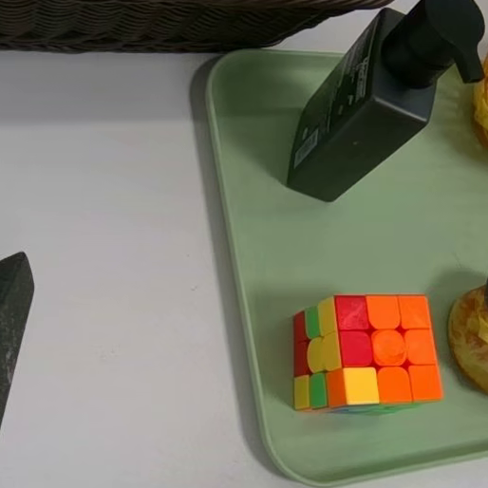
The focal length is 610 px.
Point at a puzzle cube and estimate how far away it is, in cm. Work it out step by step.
Location: (365, 334)
Opposite edges: (294, 354), (436, 354)
Size in pixels = 436 - 294 = 142 px
Real size ≈ 7.3 cm
Distance from the camera = focal length * real size / size in pixels = 610 * 7.3 / 142 = 31.4 cm
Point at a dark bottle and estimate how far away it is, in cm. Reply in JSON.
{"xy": [365, 116], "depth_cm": 29.7}
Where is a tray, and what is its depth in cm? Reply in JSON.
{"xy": [449, 211], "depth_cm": 41.0}
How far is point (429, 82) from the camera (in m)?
0.288
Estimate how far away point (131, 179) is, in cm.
35.6
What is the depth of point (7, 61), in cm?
35.6
